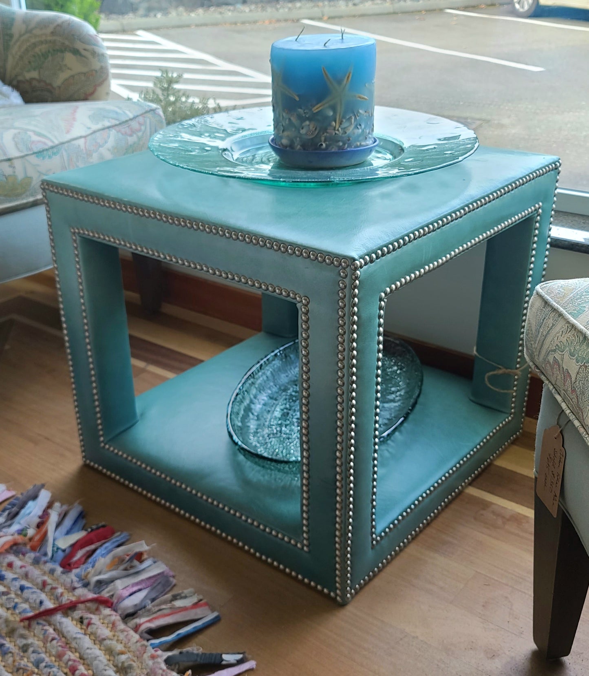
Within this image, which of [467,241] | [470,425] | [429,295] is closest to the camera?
[467,241]

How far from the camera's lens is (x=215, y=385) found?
119 cm

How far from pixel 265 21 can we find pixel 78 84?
1.35 ft

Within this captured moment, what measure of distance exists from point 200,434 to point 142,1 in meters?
1.07

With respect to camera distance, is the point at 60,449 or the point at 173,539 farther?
the point at 60,449

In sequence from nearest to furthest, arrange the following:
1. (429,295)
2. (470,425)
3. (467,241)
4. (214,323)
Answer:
(467,241)
(470,425)
(429,295)
(214,323)

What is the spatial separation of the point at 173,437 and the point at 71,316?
0.74ft

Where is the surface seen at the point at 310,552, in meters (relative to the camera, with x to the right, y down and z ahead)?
(0.02, 0.25, 0.85)

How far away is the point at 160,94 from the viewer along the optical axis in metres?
1.75

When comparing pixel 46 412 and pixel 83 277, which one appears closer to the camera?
pixel 83 277

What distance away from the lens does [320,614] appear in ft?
2.75

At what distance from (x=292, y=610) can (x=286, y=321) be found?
23.8 inches

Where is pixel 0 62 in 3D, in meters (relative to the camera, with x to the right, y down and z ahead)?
(-0.62, -0.58, 1.51)

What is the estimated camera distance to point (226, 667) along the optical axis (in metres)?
0.77

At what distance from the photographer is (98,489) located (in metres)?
1.06

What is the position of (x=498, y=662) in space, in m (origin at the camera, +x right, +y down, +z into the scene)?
(0.22, 0.35, 0.77)

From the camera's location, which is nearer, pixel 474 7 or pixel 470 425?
pixel 470 425

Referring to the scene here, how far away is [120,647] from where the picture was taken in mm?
768

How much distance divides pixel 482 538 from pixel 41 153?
914 millimetres

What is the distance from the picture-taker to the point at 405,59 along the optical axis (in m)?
1.42

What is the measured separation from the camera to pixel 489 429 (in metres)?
1.08

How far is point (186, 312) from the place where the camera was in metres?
1.62

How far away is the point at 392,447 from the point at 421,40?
0.82 metres
